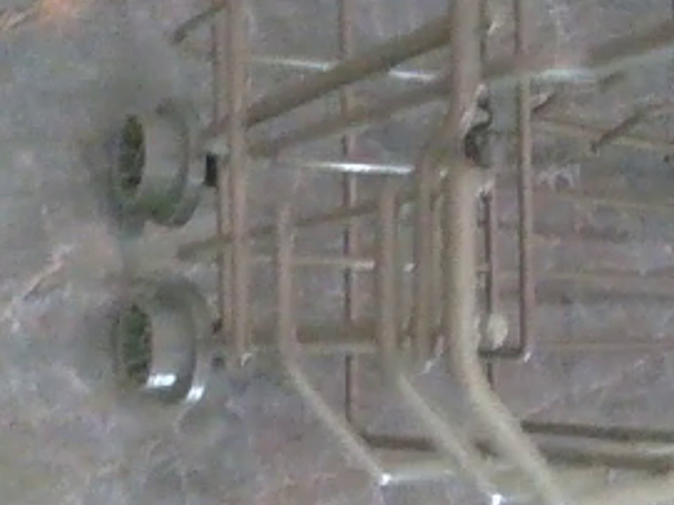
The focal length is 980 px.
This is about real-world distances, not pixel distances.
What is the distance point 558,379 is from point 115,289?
7.44 inches

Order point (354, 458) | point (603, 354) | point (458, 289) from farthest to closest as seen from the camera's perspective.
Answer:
point (603, 354) → point (354, 458) → point (458, 289)

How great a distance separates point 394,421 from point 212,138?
120mm

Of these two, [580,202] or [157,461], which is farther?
[580,202]

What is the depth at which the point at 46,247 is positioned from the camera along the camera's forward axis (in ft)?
0.940

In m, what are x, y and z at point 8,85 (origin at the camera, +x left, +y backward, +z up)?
(0.091, -0.287, 0.046)

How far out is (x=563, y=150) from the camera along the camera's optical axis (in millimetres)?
410

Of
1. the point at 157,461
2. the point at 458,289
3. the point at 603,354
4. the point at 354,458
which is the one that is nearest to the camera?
the point at 458,289

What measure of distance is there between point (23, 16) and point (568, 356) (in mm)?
240

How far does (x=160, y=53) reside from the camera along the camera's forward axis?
1.032 feet

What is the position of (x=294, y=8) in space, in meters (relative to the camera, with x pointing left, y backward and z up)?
(0.014, -0.344, 0.081)

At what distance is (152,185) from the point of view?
0.914ft

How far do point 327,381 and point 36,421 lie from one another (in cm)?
9.9

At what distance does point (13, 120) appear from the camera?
287 millimetres

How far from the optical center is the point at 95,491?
28.4 centimetres

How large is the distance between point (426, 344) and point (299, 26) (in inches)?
7.76

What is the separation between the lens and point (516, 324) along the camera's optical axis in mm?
385

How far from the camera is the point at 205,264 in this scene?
1.030 feet

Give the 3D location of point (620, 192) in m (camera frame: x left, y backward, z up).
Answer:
(-0.124, -0.428, 0.026)

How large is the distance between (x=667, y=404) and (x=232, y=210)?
0.894 feet

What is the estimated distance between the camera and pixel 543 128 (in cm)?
40.1

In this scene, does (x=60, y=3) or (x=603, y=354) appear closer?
(x=60, y=3)
